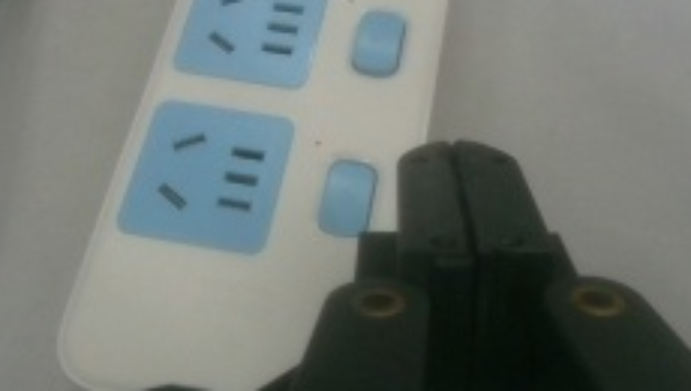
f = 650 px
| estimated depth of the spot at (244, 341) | 140 mm. |
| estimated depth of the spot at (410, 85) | 160 mm. |
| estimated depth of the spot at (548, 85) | 191 mm. |
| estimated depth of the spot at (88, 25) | 202 mm. |
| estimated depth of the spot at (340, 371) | 63 mm. |
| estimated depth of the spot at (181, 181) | 152 mm. |
